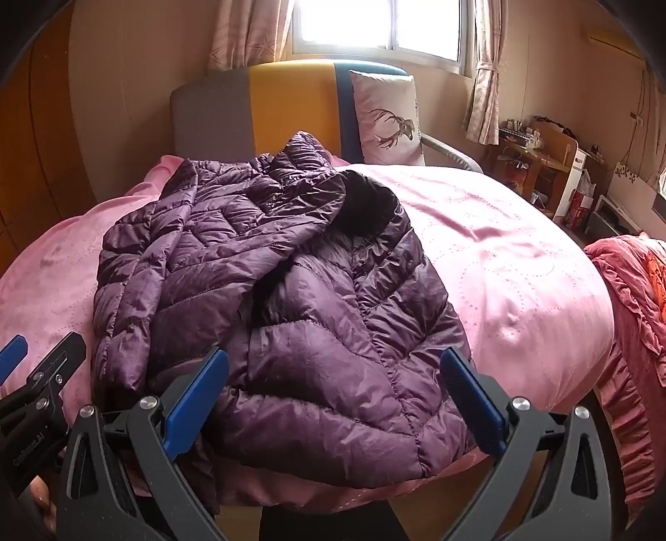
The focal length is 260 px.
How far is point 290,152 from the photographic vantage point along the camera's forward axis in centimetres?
39.7

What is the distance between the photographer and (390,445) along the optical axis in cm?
11.7

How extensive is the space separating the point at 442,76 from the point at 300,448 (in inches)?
75.41

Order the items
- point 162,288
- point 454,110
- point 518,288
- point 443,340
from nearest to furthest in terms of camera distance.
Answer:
point 162,288 → point 443,340 → point 518,288 → point 454,110

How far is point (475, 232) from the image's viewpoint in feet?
1.252

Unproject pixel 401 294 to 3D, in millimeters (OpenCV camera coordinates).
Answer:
(64, 13, 232)

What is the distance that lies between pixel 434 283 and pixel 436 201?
286 mm

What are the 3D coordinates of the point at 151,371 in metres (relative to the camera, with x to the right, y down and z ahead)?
(-0.117, 0.059, 0.129)

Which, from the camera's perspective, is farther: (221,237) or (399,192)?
(399,192)

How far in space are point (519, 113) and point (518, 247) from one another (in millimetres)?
2075

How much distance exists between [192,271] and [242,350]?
7.3 cm

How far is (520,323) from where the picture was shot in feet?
0.767

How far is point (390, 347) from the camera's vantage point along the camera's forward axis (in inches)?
7.62

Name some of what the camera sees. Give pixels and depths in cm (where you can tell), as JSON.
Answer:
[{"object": "deer-print pillow", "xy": [386, 121], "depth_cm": 94.6}, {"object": "cluttered desk", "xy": [537, 158], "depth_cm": 115.3}, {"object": "red ruffled quilt", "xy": [632, 300]}]

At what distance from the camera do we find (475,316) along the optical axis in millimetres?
240

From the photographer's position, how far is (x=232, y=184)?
0.461 m

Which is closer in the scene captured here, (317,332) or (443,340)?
(317,332)

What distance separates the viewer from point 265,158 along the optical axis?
0.530m
